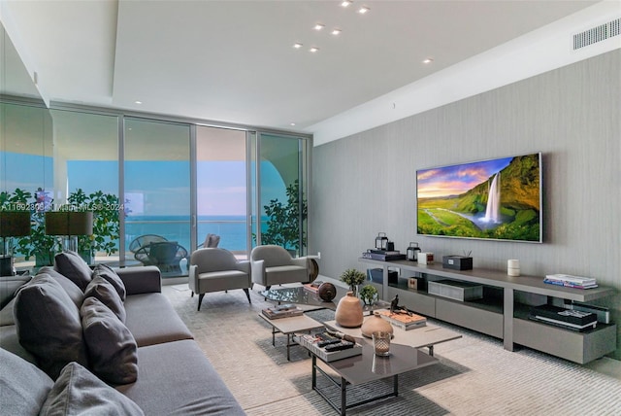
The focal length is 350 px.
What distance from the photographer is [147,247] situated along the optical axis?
6.00 meters

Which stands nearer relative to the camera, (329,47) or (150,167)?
(329,47)

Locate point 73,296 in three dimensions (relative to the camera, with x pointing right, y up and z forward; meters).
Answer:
(-1.53, -0.57, 2.25)

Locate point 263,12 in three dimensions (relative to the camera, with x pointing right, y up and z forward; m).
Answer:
(-0.38, 1.56, 2.79)

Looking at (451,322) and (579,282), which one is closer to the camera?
(579,282)

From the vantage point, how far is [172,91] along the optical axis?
4.73 m

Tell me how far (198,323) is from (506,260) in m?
3.47

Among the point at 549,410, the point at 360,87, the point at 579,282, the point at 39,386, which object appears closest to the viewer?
the point at 39,386

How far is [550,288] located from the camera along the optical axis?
9.65ft

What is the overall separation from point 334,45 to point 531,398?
3276 mm

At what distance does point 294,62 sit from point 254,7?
1.08m

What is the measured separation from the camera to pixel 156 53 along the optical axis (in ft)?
11.6

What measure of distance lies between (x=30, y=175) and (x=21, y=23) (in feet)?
4.50

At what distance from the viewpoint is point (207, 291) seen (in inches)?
174

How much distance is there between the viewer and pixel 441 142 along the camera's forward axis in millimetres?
4523

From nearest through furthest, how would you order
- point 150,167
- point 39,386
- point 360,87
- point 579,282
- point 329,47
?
point 39,386 < point 579,282 < point 329,47 < point 360,87 < point 150,167

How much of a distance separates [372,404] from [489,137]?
10.2 ft

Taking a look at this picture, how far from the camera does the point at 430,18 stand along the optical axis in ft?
9.48

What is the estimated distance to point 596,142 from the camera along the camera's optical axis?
10.0 ft

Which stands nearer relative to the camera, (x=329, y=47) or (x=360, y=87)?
(x=329, y=47)

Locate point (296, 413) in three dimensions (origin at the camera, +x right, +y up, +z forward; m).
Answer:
(-0.09, -1.29, 2.20)

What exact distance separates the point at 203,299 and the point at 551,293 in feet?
13.6

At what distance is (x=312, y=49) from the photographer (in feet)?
11.3
